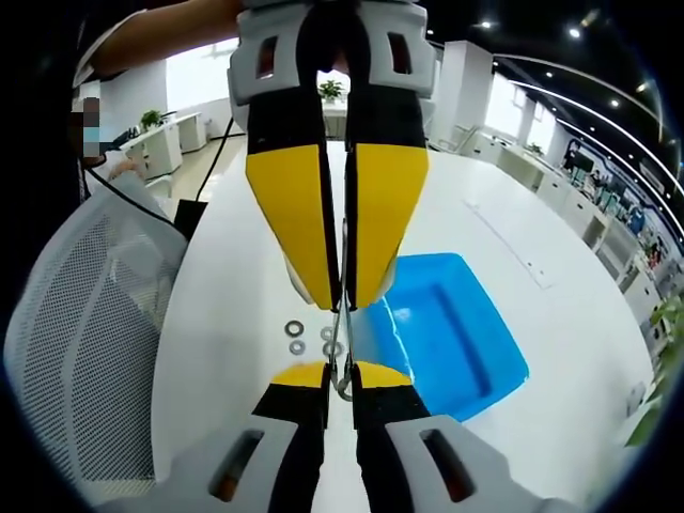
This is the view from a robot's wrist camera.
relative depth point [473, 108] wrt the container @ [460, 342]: 281.7 cm.
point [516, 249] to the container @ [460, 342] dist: 29.3 cm.
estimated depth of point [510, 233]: 40.8 cm.
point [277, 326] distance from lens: 21.7 cm.
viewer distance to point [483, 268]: 31.2 cm.
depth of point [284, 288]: 25.4 cm.
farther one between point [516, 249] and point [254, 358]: Point [516, 249].
